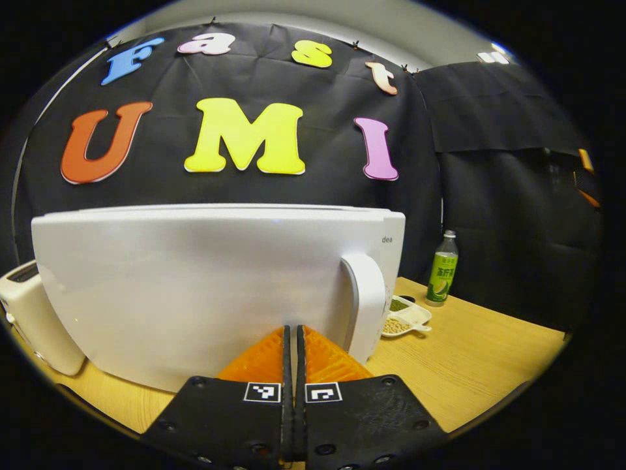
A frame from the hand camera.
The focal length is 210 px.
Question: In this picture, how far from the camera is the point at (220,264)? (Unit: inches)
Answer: 5.0 in

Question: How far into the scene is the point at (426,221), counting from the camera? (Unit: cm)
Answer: 82.2 cm

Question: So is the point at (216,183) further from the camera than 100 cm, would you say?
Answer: no

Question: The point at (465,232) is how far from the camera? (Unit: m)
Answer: 0.746 m

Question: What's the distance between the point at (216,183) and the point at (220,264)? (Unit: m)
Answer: 0.458 m

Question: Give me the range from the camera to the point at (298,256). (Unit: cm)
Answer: 14.5 cm

